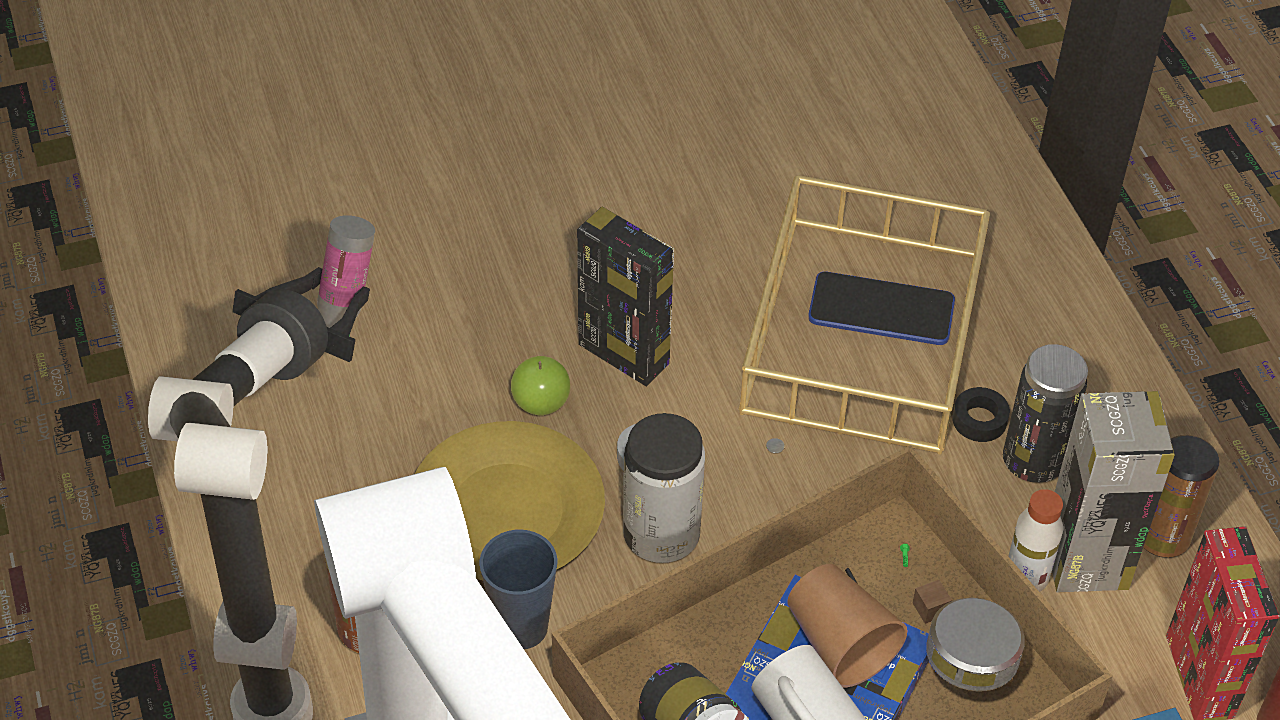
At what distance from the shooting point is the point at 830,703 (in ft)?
6.28

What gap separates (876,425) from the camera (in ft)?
7.33

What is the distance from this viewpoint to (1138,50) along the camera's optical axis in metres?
3.00

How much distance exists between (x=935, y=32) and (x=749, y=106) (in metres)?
0.26

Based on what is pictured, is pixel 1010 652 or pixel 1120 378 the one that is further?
pixel 1120 378

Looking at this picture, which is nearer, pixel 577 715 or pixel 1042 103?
pixel 577 715

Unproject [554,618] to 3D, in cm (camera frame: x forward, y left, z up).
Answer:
(208.7, 8.0, -24.3)

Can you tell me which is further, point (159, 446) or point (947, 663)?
point (159, 446)

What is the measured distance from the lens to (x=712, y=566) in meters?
2.06

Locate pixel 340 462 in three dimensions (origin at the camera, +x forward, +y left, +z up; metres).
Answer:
(2.197, 0.296, -0.101)

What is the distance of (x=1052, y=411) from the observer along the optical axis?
209.8cm

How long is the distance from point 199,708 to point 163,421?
4.321 feet

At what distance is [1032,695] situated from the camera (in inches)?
80.26

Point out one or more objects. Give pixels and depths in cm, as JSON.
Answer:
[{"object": "block", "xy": [930, 599], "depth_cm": 207.3}]

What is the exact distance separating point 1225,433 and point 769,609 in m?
1.55

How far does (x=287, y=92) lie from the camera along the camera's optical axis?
8.276 feet

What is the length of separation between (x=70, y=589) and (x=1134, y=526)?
5.757 feet

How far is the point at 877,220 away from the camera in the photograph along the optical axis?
241.2 cm
